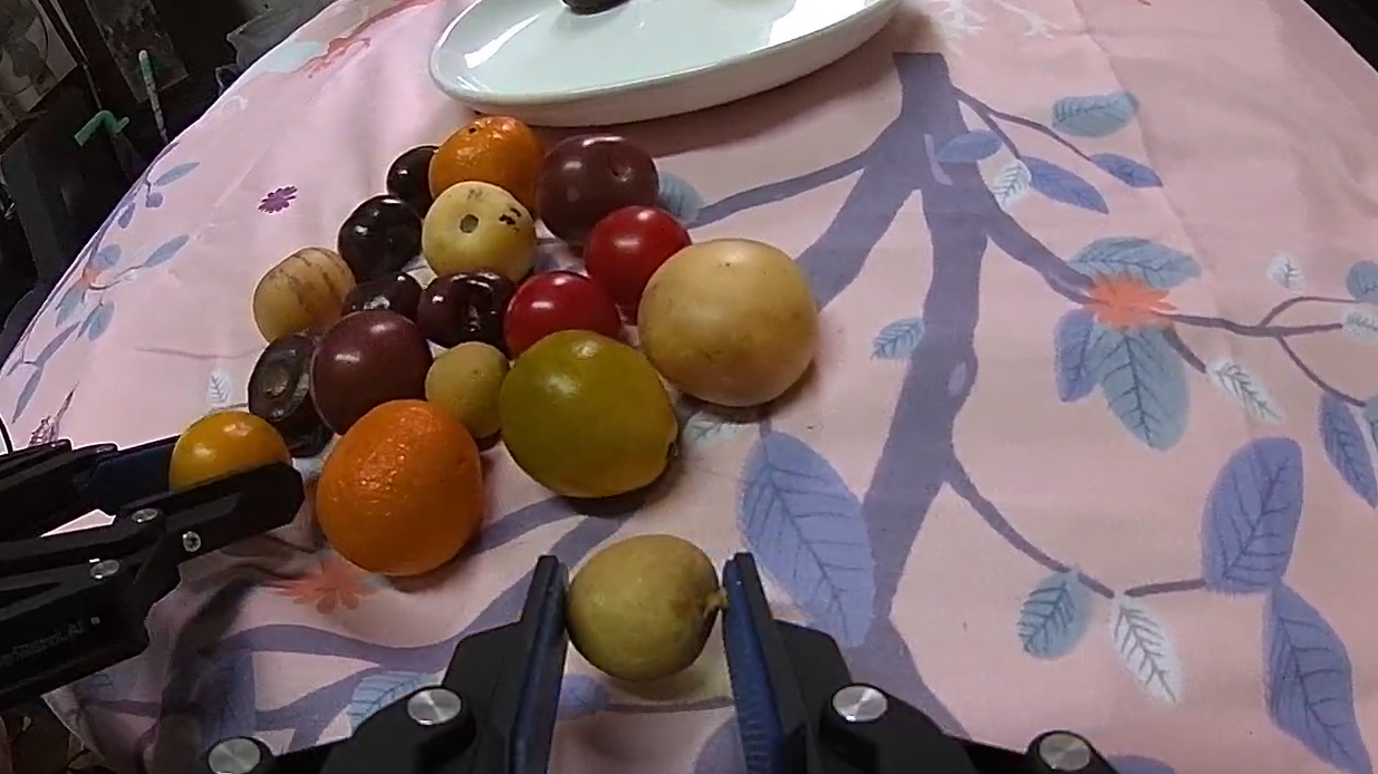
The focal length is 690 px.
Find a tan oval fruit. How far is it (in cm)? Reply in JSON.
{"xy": [729, 321], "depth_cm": 15.7}
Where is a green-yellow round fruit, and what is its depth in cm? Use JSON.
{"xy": [587, 416], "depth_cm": 14.9}
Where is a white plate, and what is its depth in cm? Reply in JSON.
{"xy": [692, 39], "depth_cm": 30.9}
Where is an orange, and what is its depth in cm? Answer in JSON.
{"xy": [401, 486], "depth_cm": 15.2}
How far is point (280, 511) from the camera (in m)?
0.165
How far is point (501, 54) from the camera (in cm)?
35.0
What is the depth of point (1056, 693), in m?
0.107
